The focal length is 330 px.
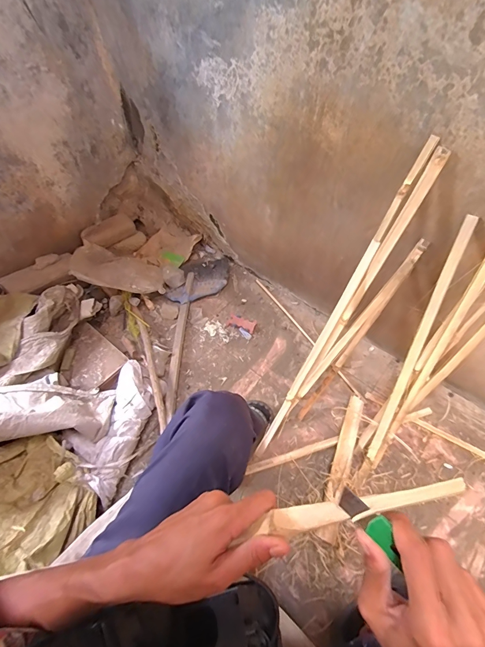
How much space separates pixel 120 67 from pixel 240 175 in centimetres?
51.1

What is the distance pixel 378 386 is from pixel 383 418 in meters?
0.25

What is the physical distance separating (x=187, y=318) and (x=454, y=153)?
0.90 meters

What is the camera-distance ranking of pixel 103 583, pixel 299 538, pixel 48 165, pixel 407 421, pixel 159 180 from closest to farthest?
pixel 103 583
pixel 299 538
pixel 407 421
pixel 48 165
pixel 159 180

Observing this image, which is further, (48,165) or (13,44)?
(48,165)

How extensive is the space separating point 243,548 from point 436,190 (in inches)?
29.95

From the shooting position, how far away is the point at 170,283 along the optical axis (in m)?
1.30

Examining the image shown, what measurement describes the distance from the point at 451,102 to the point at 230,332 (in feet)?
2.79

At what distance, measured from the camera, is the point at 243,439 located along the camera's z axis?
0.48m

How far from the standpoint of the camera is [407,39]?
1.880ft

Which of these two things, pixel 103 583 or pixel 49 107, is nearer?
pixel 103 583

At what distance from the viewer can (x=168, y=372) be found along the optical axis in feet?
3.60

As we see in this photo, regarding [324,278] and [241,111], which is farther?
[324,278]

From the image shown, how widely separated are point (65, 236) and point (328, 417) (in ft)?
3.90

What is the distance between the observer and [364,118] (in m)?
0.70

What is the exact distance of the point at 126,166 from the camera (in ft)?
4.26

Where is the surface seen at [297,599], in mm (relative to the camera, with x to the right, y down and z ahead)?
(127, 644, 771)

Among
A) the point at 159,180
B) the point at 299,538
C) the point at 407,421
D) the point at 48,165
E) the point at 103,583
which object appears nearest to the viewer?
the point at 103,583

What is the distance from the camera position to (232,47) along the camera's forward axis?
2.569 ft

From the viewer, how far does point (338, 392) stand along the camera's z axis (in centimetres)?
105.2

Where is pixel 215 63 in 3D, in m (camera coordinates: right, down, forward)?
(-0.068, -0.659, 0.837)

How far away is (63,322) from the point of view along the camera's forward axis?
3.811ft

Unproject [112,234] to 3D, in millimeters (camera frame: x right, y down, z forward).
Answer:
(-510, -349, 1299)
